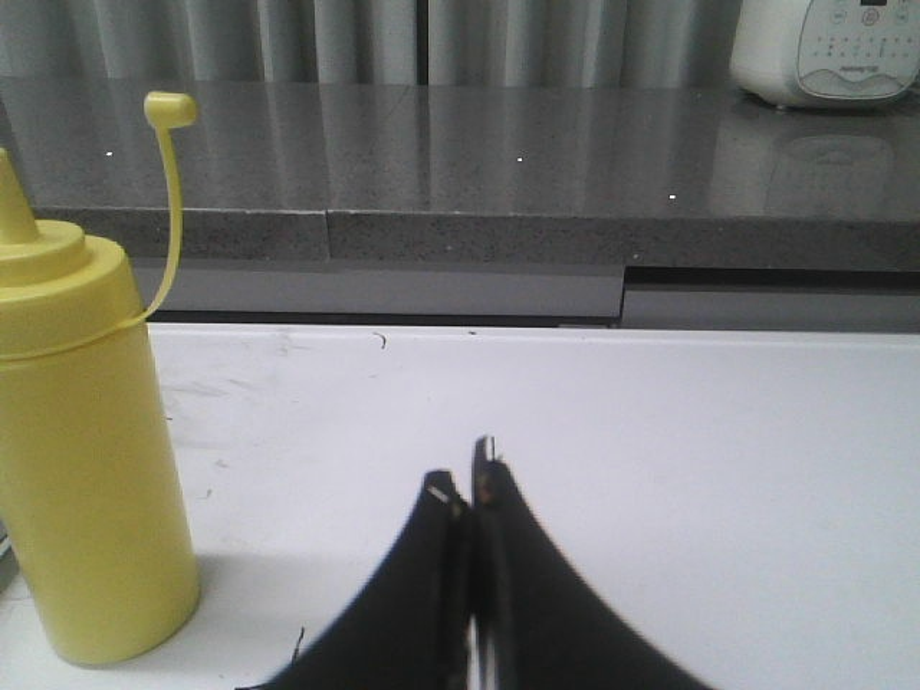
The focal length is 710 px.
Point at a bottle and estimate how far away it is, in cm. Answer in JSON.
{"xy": [86, 460], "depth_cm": 24.6}
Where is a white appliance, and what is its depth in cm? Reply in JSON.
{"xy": [827, 49], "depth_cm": 81.4}
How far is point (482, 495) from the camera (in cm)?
10.1
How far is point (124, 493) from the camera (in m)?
0.260
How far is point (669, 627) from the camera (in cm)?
30.7
